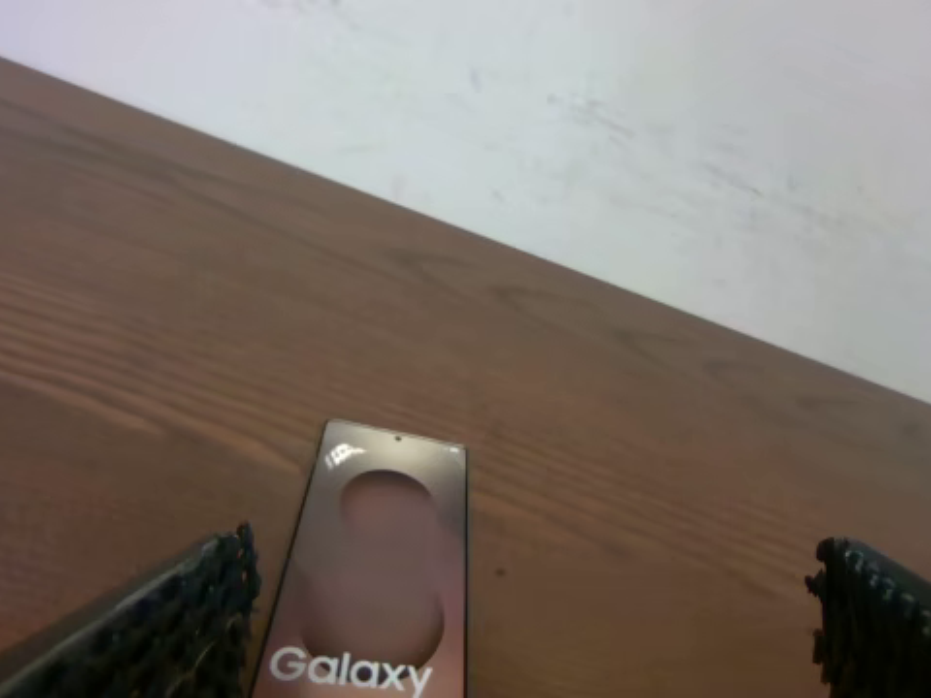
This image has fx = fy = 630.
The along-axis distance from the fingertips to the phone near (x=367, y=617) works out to 0.109 m.
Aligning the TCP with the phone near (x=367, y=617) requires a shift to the left.
